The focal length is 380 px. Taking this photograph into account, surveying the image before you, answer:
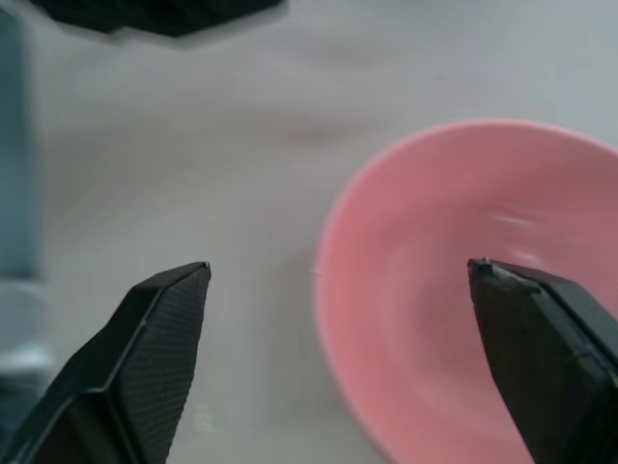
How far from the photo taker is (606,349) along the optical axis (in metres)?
0.058

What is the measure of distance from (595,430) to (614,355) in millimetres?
12

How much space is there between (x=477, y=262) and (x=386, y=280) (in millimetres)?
73

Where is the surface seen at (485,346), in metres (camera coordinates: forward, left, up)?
(0.091, -0.044, -0.028)

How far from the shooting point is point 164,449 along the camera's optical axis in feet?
0.229

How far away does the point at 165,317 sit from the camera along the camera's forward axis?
0.071m

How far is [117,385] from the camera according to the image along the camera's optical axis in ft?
0.185

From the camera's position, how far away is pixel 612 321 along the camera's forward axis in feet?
0.208

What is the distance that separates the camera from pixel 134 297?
0.073 m

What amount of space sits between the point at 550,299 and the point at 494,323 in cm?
1.8

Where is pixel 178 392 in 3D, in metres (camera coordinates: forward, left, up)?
(0.076, 0.025, -0.032)

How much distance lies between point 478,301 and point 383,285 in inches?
2.85

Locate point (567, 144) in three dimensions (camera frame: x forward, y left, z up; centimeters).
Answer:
(14.5, -10.1, 3.4)

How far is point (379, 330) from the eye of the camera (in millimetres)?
157

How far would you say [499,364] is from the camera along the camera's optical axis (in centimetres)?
8.3

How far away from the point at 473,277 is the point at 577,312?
3.2cm

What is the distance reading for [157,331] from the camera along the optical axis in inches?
2.66

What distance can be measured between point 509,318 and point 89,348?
3.15 inches
